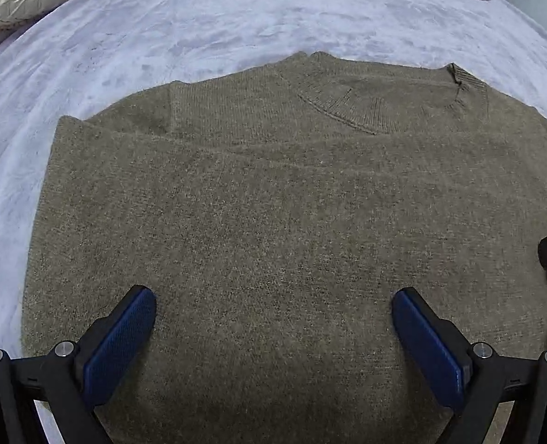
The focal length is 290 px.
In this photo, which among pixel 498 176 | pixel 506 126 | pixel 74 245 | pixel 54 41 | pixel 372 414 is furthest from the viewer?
pixel 54 41

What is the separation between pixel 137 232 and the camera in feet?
0.354

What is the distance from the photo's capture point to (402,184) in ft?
0.417

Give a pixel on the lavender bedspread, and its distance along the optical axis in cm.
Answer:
(224, 15), 22.9 cm

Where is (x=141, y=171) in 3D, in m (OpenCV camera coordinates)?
(-0.061, -0.023, 0.121)

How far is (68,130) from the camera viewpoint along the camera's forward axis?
0.406ft

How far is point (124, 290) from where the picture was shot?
98mm

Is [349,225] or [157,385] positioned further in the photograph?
[349,225]

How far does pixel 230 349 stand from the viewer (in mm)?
91

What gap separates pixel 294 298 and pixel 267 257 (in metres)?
0.018

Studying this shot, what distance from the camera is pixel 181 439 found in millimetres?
75

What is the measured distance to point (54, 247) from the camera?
101 millimetres

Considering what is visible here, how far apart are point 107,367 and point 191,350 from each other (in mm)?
32

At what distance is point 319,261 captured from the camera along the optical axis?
0.107 metres

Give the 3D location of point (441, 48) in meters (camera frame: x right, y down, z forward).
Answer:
(0.173, -0.174, 0.215)

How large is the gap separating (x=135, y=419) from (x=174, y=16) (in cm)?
33.5

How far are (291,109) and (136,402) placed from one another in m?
0.167

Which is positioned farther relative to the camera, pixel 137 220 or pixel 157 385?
pixel 137 220
